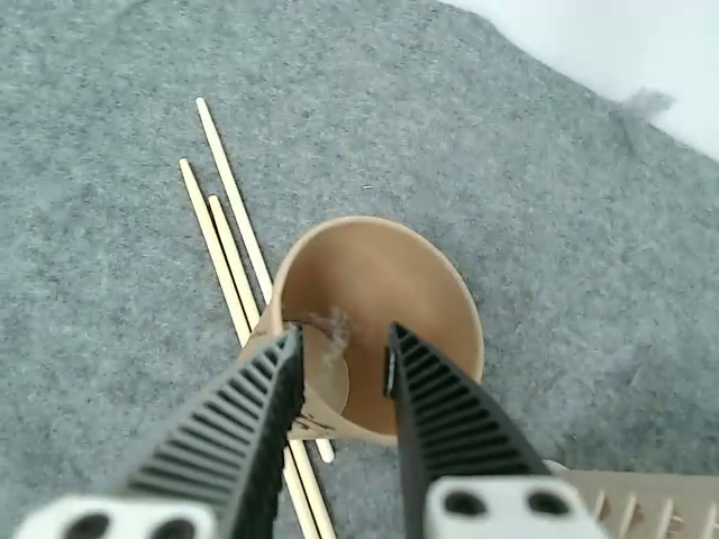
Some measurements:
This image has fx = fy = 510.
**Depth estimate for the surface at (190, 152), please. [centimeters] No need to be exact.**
27 cm

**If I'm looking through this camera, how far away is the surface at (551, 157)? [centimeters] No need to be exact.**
32 cm

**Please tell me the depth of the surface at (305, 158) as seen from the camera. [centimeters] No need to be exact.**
28 cm

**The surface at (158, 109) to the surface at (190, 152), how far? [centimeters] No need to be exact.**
3 cm

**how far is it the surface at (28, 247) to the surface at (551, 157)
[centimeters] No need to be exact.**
30 cm

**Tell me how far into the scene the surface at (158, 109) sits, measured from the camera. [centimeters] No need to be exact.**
28 cm

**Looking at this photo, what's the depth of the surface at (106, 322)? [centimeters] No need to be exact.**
24 cm

